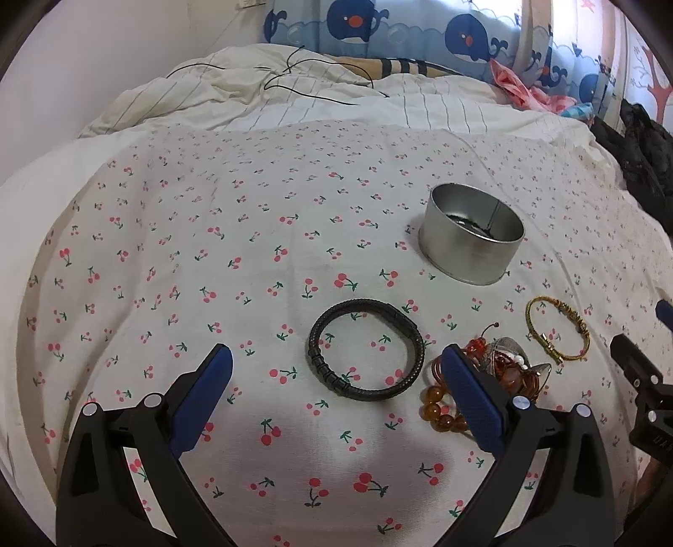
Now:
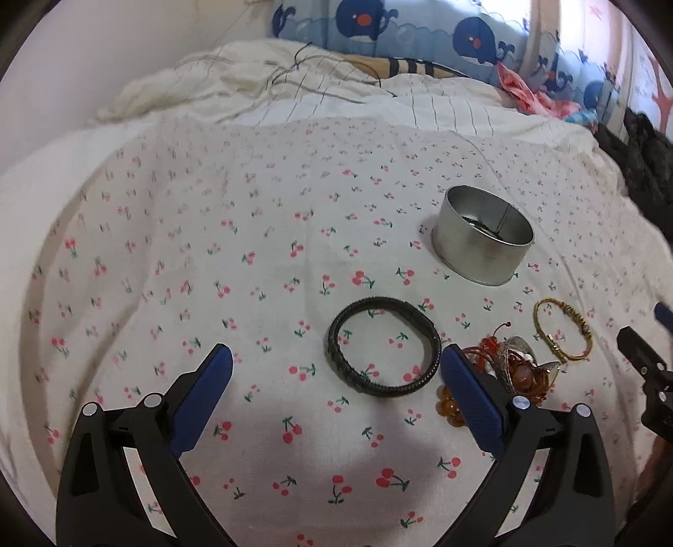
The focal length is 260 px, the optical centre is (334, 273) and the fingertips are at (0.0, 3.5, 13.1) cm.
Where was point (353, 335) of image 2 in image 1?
[335, 338]
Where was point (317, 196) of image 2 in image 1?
[303, 199]
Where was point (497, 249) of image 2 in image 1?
[485, 247]
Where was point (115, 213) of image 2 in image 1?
[107, 222]
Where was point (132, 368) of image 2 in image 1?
[123, 371]
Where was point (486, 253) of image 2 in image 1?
[474, 252]
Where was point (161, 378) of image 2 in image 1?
[150, 381]
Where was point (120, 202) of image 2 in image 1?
[112, 211]
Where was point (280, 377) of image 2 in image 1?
[261, 380]
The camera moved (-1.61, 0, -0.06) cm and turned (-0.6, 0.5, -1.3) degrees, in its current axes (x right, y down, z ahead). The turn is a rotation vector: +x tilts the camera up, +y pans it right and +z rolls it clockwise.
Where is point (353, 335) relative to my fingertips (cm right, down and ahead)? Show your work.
In image 1: (335, 338)
Lens distortion: small
Without the rotation = (335, 338) rotated by (0.6, -0.5, 1.3) degrees = (331, 335)
Shift in x = 331 - 353 = -22 px
Pixels from centre = 331 - 334 = -3 px
Depth = (focal length × move right - pixels from centre × move ahead) / shift = (260 × (-1.61) - (-3) × (-0.06)) / (-22) = (-418.6 - 0.18) / (-22) = -418.78 / (-22) = 19.0 cm
Right of the camera = (x - centre x) × depth / focal length = (353 - 334) × 19.0 / 260 = 1.4 cm
Down from the camera = (y - centre y) × depth / focal length = (335 - 273) × 19.0 / 260 = 4.5 cm
Offset = (right, down, depth) - fingertips = (1.4, 4.5, 19.0) - (0.0, 3.5, 13.1) = (1.4, 1.0, 5.9) cm
Between the fingers? no
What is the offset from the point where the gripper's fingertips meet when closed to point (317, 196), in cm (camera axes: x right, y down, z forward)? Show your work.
In image 1: (303, 199)
Lens distortion: small
Without the rotation = (303, 199) rotated by (0.6, -0.5, 1.3) degrees = (302, 195)
Shift in x = 302 - 317 = -15 px
Pixels from centre = 302 - 334 = -32 px
Depth = (focal length × move right - pixels from centre × move ahead) / shift = (260 × (-1.61) - (-32) × (-0.06)) / (-15) = (-418.6 - 1.92) / (-15) = -420.52 / (-15) = 28.0 cm
Right of the camera ≈ -1.9 cm
Down from the camera ≈ -8.7 cm
Offset = (right, down, depth) - fingertips = (-1.9, -8.7, 28.0) - (0.0, 3.5, 13.1) = (-1.9, -12.2, 14.9) cm
Between the fingers? no
